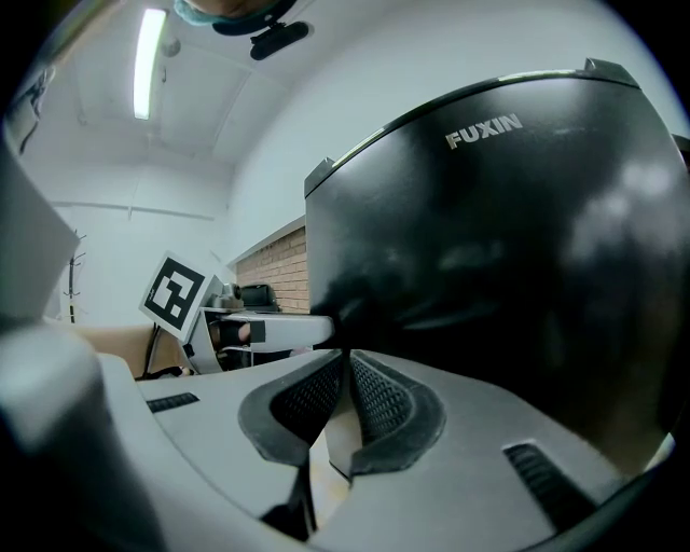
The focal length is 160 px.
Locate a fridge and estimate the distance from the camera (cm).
(486, 237), 7.9cm
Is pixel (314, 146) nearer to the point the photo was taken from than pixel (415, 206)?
no
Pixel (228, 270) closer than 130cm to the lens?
no
